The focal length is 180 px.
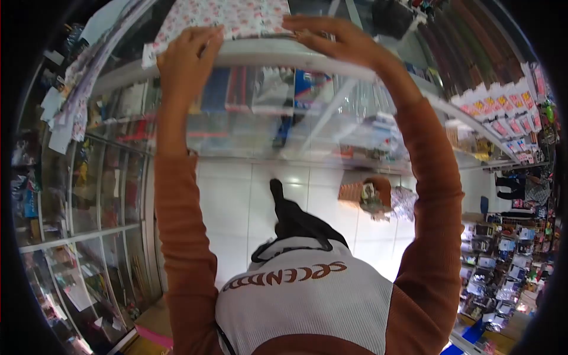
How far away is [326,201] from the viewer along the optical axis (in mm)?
1283

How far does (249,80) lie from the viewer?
38.4cm

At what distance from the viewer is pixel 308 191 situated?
132.4 centimetres

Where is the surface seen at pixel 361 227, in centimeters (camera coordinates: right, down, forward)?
(55.9, 34.0, 128.9)

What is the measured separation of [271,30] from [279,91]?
0.645 ft

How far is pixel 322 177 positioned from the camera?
1370mm

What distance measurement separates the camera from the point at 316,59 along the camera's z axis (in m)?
0.202

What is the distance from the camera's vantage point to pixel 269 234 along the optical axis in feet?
4.040

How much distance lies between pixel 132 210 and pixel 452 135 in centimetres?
183.8

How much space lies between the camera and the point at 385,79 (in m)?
0.185

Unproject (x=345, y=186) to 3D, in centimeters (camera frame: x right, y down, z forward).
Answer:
(40.3, 2.0, 125.2)

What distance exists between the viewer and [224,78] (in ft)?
1.206

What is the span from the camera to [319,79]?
0.399m

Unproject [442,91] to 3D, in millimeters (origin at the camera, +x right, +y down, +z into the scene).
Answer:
(284, -169, 211)
